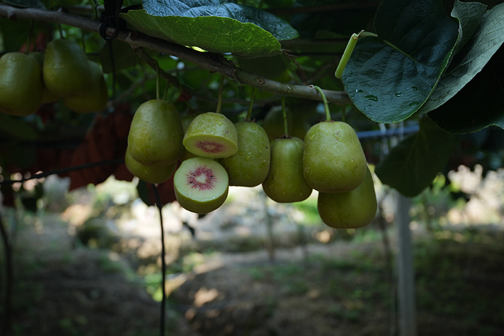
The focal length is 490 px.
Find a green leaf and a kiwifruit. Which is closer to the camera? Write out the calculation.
Green leaf: pixel (417, 159), depth ≈ 58.2 cm
Kiwifruit: pixel (333, 157), depth ≈ 37.6 cm
Comparison: 37.6 < 58.2
Closer: kiwifruit
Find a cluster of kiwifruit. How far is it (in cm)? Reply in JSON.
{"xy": [252, 162], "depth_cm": 38.5}
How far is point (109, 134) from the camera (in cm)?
72.0
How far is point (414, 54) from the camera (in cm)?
41.3
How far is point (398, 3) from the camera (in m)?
0.411
